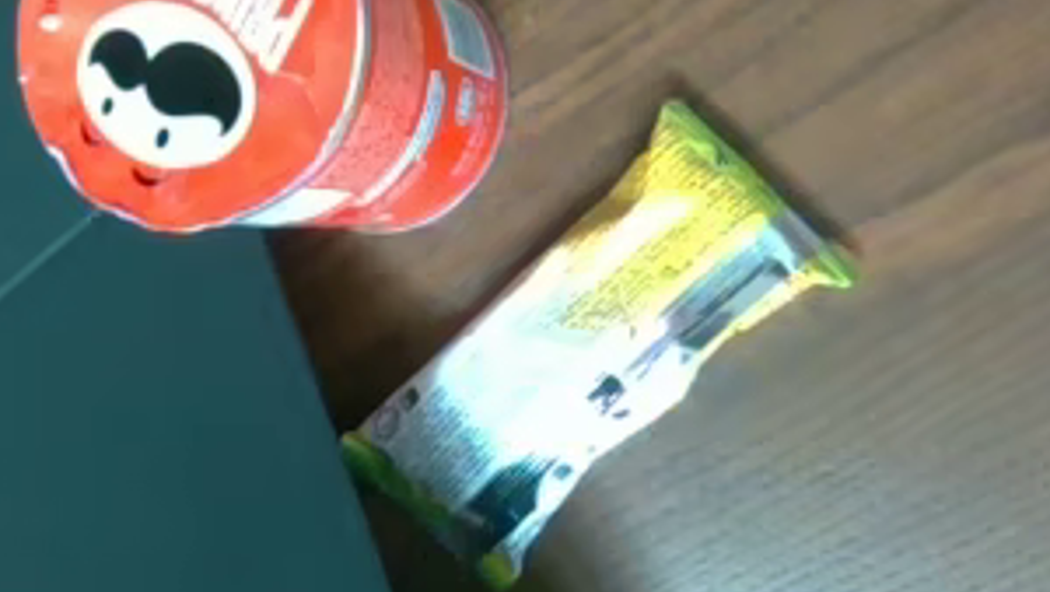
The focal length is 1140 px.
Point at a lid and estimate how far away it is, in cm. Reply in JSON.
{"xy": [190, 33], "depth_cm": 20.5}
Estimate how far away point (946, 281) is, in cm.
25.6
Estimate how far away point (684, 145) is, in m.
0.254
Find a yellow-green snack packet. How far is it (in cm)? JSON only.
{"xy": [687, 257], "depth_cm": 25.1}
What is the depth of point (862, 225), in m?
0.261
